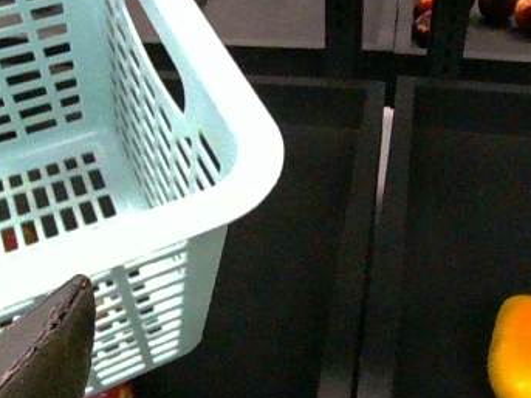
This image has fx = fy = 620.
(1) In the direction the gripper is pointing, how far off is the mango at pixel (530, 361)?
Solution: 10.3 inches in the pointing direction.
(2) In the direction the gripper is pointing, how far off is the divider at pixel (358, 290)?
Solution: Estimated 12.2 inches.
(3) What vertical jog, in the gripper's own frame, puts the fingertips in line with the mango at pixel (530, 361)?
Solution: It's 12.0 inches down.
(4) Exercise: find the lateral displacement from the fingertips to the divider at pixel (358, 290).
Solution: Approximately 1.6 inches right.
(5) Is the mango at pixel (530, 361) on the gripper's right or left side?
Solution: The mango at pixel (530, 361)? right.
